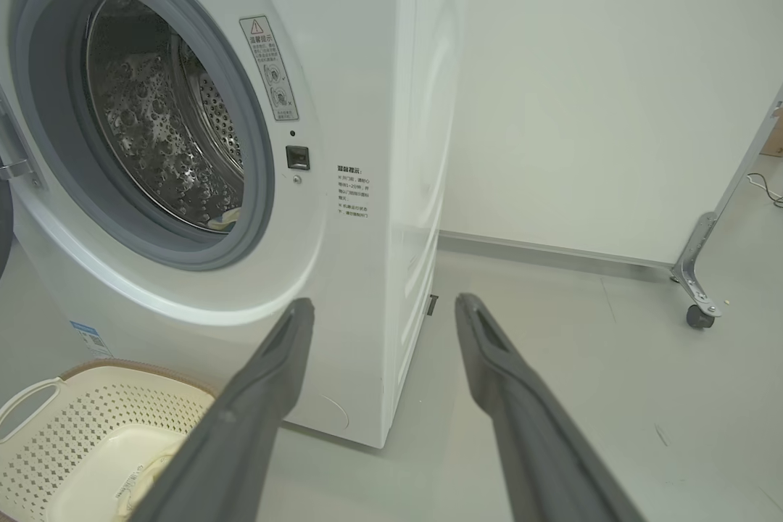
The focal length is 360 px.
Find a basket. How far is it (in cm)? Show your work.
Position in the image: (50, 473)
Opposite edges: (26, 388), (133, 483)
Size in the image = √((133 − 26)² + (483 − 388)²) = 143 px
Physical size ≈ 20.1 cm
Distance = focal length × physical size / size in the image = 360 × 20.1 / 143 = 50.6 cm
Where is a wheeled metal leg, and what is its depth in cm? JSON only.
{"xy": [704, 312], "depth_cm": 80.4}
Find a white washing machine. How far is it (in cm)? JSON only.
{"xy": [185, 220], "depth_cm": 52.8}
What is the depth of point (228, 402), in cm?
7.0
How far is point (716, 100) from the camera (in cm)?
72.6
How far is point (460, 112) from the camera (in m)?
0.83
